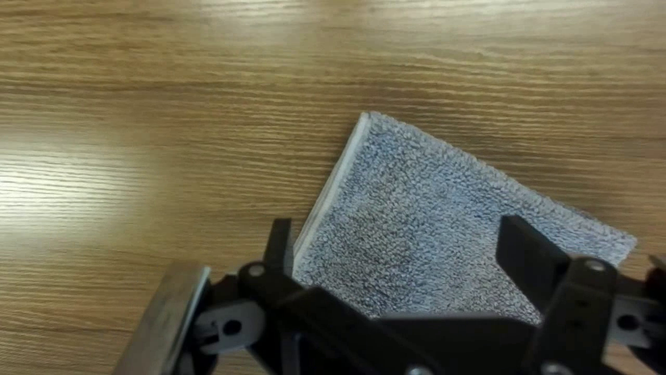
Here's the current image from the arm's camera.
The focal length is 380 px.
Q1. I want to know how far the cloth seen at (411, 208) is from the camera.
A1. It's 25 cm away.

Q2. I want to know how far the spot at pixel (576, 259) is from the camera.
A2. It's 12 cm away.

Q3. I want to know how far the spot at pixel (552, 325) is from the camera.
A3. It's 8 cm away.

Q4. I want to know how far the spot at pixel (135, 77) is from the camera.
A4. It's 26 cm away.

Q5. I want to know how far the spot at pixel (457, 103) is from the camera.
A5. It's 24 cm away.

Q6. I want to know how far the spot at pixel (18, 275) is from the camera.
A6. It's 31 cm away.

